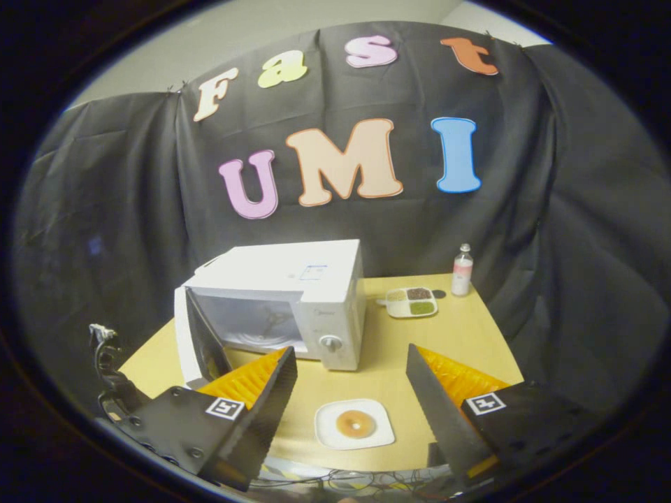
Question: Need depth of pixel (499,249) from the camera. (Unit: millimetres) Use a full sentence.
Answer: From where the picture was taken, pixel (499,249) is about 671 mm away.

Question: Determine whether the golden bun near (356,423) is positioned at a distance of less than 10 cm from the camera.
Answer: no

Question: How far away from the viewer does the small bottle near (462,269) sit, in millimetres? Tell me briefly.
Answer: The depth of the small bottle near (462,269) is 599 mm.

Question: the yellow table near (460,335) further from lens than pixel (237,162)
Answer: no

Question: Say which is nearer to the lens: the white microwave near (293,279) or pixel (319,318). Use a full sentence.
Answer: Between pixel (319,318) and the white microwave near (293,279), the nearer to the camera turns out to be pixel (319,318).

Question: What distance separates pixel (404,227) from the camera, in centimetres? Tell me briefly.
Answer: The distance between the lens and pixel (404,227) is 74.5 cm.

